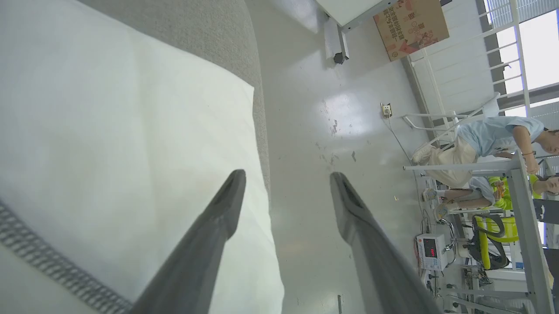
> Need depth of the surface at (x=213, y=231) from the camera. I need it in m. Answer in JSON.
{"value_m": 0.075}
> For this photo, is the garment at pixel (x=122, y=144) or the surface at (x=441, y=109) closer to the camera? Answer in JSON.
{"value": "garment at pixel (x=122, y=144)"}
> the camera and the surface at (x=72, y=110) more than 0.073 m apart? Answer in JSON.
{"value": true}
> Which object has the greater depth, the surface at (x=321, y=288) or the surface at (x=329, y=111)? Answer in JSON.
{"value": "surface at (x=329, y=111)"}
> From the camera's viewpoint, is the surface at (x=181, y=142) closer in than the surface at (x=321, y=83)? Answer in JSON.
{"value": true}
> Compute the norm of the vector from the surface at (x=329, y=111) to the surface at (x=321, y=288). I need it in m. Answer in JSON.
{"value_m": 0.768}
